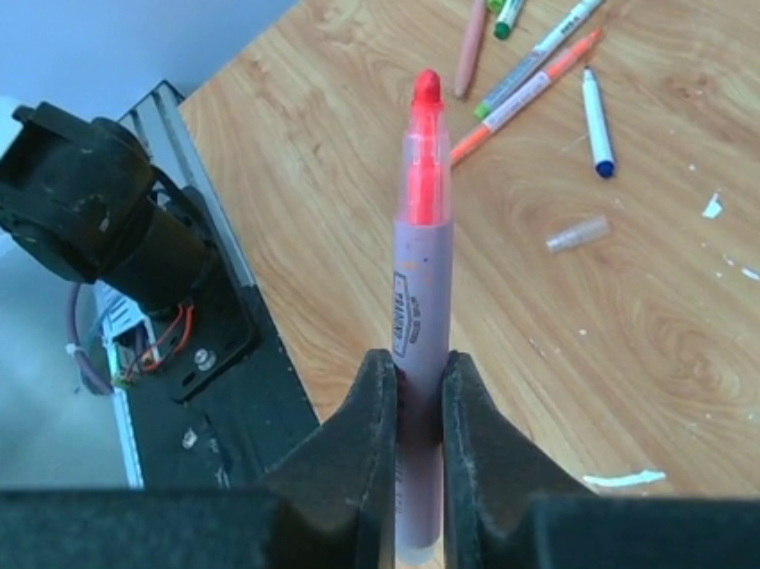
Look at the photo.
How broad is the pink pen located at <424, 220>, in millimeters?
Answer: I'd estimate 10 mm.
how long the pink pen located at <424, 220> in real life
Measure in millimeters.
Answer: It's about 93 mm long.
